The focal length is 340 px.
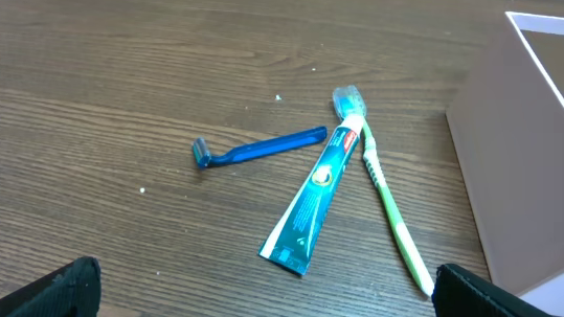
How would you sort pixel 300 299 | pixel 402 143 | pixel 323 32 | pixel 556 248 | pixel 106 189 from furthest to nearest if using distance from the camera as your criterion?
1. pixel 323 32
2. pixel 402 143
3. pixel 106 189
4. pixel 300 299
5. pixel 556 248

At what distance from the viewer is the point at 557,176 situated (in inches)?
6.95

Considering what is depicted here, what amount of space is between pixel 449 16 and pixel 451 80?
0.154m

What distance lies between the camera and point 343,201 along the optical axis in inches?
10.27

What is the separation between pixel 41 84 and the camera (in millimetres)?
322

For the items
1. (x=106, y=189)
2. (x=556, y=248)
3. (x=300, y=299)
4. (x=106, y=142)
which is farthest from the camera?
(x=106, y=142)

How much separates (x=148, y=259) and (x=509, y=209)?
0.756 feet

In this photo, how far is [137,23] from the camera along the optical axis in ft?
1.330

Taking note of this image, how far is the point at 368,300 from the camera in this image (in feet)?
0.704

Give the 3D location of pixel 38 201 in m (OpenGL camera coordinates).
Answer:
(-0.178, -0.031, -0.240)

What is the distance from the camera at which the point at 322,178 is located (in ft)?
0.823

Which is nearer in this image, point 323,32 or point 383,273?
point 383,273

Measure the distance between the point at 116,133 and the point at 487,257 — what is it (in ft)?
0.990

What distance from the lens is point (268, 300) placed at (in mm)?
209

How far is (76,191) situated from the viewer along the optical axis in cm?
24.7

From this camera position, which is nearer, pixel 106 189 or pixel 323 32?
pixel 106 189

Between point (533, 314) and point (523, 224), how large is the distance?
0.157 m

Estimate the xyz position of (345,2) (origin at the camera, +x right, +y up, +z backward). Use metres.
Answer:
(0.089, 0.219, -0.477)

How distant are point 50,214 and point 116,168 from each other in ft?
0.180

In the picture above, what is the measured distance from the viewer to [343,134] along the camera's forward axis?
27.8 centimetres

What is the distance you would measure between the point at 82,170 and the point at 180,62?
0.157m

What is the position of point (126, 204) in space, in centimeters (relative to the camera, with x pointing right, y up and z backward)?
(-11.4, -3.4, -24.4)
